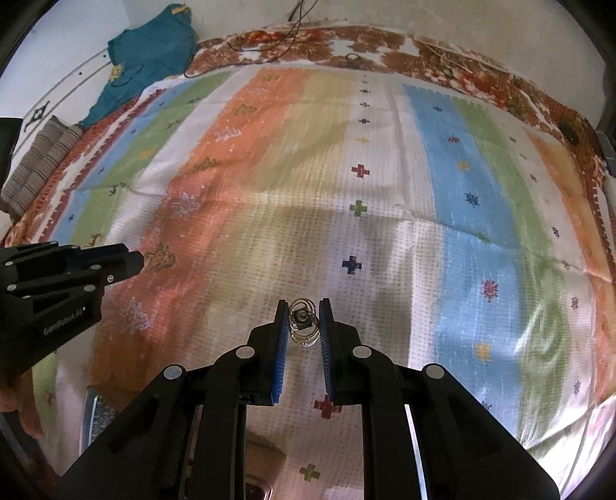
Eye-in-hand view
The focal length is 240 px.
How much distance separates the camera from the point at (324, 51)? -> 18.4 in
How much distance separates the camera from the point at (202, 279)? -> 7.9 in
How much distance separates the camera from the point at (262, 202)? -> 9.2 in
